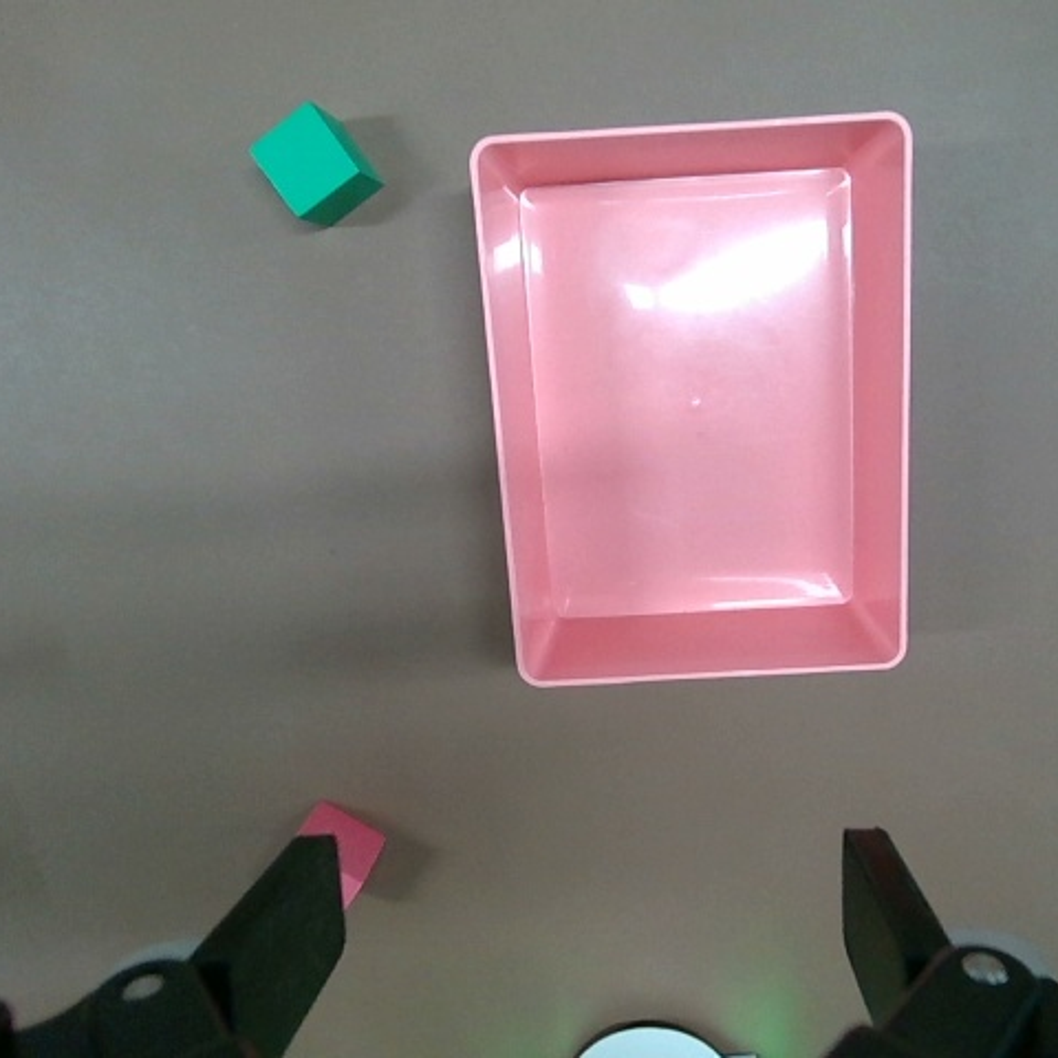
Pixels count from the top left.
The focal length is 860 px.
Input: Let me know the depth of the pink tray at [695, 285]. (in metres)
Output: Depth: 0.573 m.
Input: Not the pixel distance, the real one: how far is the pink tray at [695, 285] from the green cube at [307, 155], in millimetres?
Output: Roughly 253 mm.
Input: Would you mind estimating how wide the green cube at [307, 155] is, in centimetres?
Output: Just about 5.4 cm.
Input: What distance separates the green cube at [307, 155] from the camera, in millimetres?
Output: Somewhere near 511 mm.
